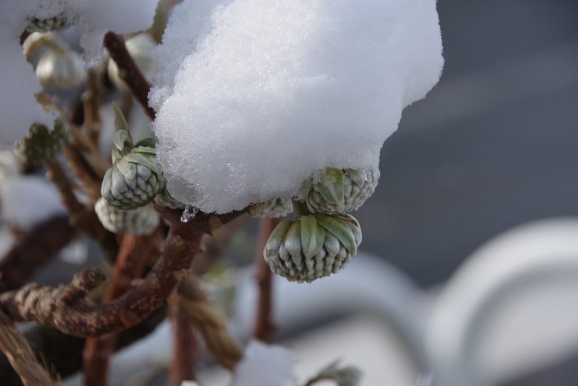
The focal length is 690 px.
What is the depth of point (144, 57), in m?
0.324
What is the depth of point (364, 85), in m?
0.218
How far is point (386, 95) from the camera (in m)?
0.220
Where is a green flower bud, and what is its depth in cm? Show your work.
Position in the image: (131, 170)
Edges: (114, 104), (134, 208)
Span in the image = √((134 - 114)² + (208 - 104)²) = 106 px
Real span ≈ 3.5 cm
Distance from the camera = focal length · real span / span in the image = 690 · 3.5 / 106 = 22.8 cm
